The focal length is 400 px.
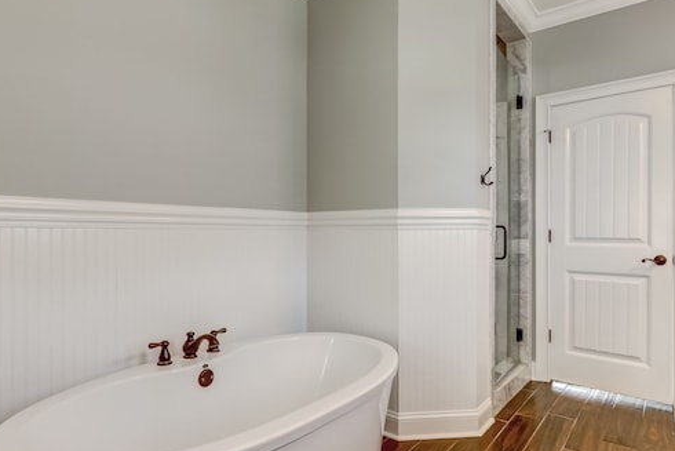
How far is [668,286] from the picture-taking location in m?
2.45

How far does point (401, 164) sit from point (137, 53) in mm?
1360

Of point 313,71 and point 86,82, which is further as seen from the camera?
point 313,71

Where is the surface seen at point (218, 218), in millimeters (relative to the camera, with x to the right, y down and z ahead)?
(-618, -35, 2047)

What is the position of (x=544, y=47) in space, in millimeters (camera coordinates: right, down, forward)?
(1504, -1287, 2894)

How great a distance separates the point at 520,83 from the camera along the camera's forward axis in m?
2.98

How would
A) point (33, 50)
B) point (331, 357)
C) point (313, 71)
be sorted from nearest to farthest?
point (33, 50), point (331, 357), point (313, 71)

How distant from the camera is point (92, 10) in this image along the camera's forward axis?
1.59 metres

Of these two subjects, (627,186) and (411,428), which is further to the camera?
(627,186)

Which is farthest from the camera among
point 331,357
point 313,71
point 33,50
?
point 313,71

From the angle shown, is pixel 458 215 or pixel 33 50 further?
pixel 458 215

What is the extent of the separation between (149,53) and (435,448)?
2.33m

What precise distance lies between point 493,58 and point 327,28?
1029 mm

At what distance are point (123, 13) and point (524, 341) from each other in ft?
10.2

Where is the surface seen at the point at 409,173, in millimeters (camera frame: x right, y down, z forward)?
(392, -282, 2144)

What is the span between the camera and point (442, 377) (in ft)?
6.96

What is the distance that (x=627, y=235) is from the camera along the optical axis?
8.47ft

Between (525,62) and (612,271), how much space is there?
5.22 feet

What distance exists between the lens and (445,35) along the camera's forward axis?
2164 mm

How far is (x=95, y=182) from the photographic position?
160cm

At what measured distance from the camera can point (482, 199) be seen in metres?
2.25

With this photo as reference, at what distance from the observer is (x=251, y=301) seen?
2221 mm

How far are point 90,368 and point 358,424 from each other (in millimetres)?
1084
